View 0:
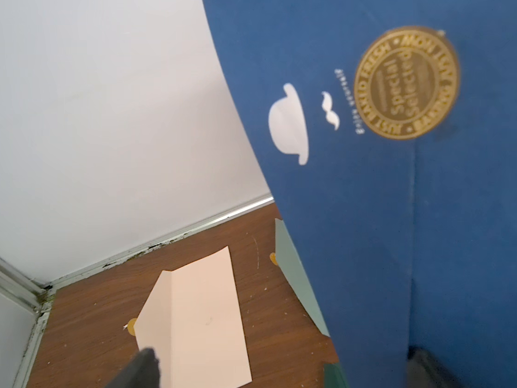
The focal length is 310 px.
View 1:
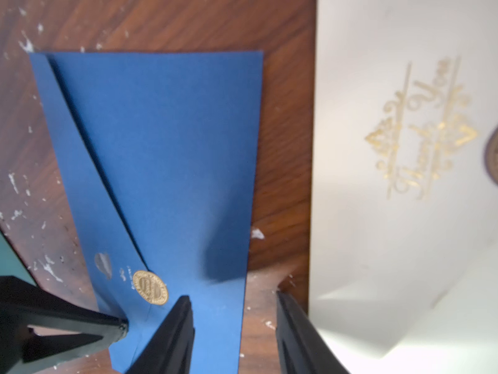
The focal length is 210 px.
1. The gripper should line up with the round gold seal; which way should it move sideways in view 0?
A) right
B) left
A
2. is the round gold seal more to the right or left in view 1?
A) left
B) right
A
